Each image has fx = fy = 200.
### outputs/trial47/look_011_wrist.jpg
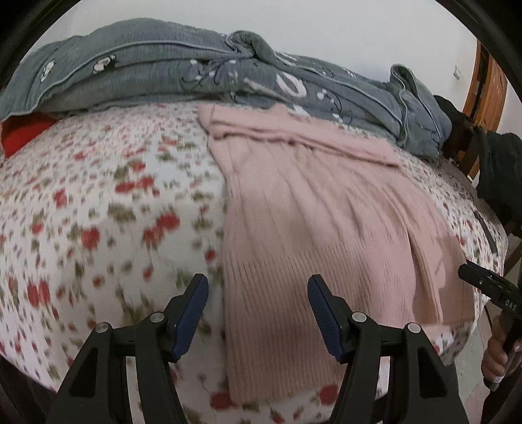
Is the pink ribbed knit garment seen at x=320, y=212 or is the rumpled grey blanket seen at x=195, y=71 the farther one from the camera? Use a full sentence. Of the pink ribbed knit garment seen at x=320, y=212 and the rumpled grey blanket seen at x=195, y=71, the more distant from the viewpoint is the rumpled grey blanket.
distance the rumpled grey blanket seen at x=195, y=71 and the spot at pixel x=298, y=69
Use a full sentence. The vector from the rumpled grey blanket seen at x=195, y=71 to the spot at pixel x=298, y=69 has a length of 28.5 centimetres.
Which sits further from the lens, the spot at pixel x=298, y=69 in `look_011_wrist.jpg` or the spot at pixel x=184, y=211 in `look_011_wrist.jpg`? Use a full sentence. Of the spot at pixel x=184, y=211 in `look_011_wrist.jpg` and the spot at pixel x=298, y=69 in `look_011_wrist.jpg`, the camera is farther from the spot at pixel x=298, y=69 in `look_011_wrist.jpg`.
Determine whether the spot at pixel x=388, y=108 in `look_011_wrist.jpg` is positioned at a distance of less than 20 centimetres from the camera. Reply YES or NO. NO.
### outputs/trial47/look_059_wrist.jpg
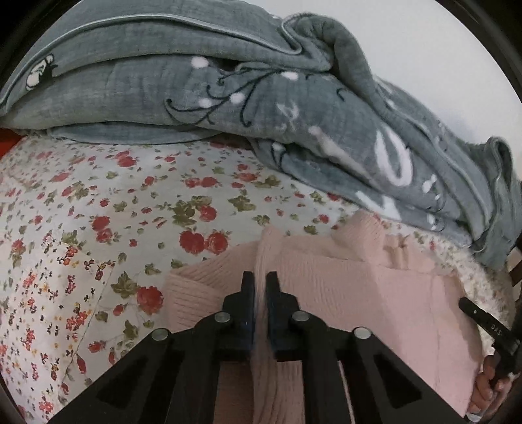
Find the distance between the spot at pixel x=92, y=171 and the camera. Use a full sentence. From the lens, the spot at pixel x=92, y=171 is about 17.4 centimetres away.
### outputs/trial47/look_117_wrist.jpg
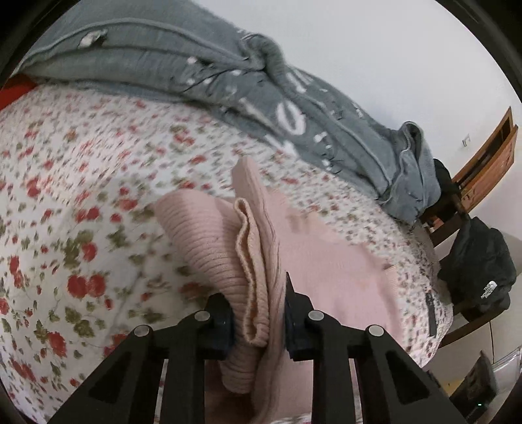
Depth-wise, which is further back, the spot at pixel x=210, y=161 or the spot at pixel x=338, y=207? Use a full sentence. Of the spot at pixel x=210, y=161 and the spot at pixel x=338, y=207, the more distant from the viewpoint is the spot at pixel x=338, y=207.
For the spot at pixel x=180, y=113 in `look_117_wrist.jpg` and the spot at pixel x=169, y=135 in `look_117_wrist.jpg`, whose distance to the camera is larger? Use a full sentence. For the spot at pixel x=180, y=113 in `look_117_wrist.jpg` versus the spot at pixel x=169, y=135 in `look_117_wrist.jpg`, the deeper object is the spot at pixel x=180, y=113 in `look_117_wrist.jpg`.
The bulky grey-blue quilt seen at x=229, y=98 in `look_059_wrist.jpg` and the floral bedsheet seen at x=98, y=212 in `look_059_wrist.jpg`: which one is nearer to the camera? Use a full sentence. In the depth comparison of the bulky grey-blue quilt seen at x=229, y=98 in `look_059_wrist.jpg` and the floral bedsheet seen at x=98, y=212 in `look_059_wrist.jpg`, the closer one is the floral bedsheet.
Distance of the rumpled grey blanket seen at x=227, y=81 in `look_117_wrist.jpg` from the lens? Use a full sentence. The range from the camera to the rumpled grey blanket seen at x=227, y=81 in `look_117_wrist.jpg` is 33.7 centimetres.
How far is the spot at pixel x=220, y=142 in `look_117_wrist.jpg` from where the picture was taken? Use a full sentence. The z-distance from the camera to the spot at pixel x=220, y=142 in `look_117_wrist.jpg` is 36.6 centimetres.
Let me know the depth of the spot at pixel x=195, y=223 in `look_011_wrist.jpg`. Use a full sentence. The picture puts the spot at pixel x=195, y=223 in `look_011_wrist.jpg` at a depth of 14.7 centimetres.
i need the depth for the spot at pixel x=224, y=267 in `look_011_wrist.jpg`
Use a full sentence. The camera depth at the spot at pixel x=224, y=267 in `look_011_wrist.jpg` is 12.7 centimetres.
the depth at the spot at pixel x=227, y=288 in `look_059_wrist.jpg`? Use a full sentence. Seen from the camera, the spot at pixel x=227, y=288 in `look_059_wrist.jpg` lies at a depth of 13.7 centimetres.
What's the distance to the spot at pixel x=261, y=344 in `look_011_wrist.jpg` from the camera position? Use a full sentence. The distance between the lens and the spot at pixel x=261, y=344 in `look_011_wrist.jpg` is 10.4 centimetres.
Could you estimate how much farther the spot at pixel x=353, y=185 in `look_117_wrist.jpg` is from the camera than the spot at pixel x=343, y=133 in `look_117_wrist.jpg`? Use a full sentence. The spot at pixel x=353, y=185 in `look_117_wrist.jpg` is more remote from the camera than the spot at pixel x=343, y=133 in `look_117_wrist.jpg` by 10.7 centimetres.
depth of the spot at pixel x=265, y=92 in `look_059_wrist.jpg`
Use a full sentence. Looking through the camera, the spot at pixel x=265, y=92 in `look_059_wrist.jpg` is about 17.5 centimetres away.
